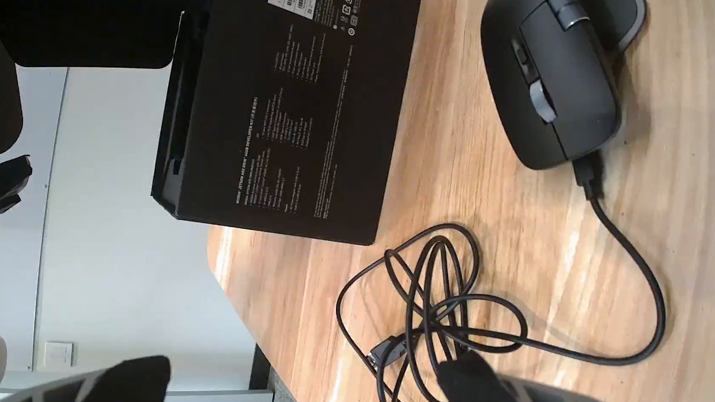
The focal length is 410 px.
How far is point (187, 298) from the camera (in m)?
2.15
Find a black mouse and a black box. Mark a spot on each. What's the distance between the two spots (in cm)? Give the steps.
Black mouse: pixel (544, 49), depth ≈ 16.6 cm
Black box: pixel (289, 73), depth ≈ 27.5 cm
Difference across the image ≈ 11.7 cm
Depth difference = 27.5 − 16.6 = 10.9 cm
Straight-line distance = √(difference across the image² + depth difference²) = √(11.7² + 10.9²) = 16.0 cm
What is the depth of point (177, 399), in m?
2.09
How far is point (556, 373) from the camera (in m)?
0.18
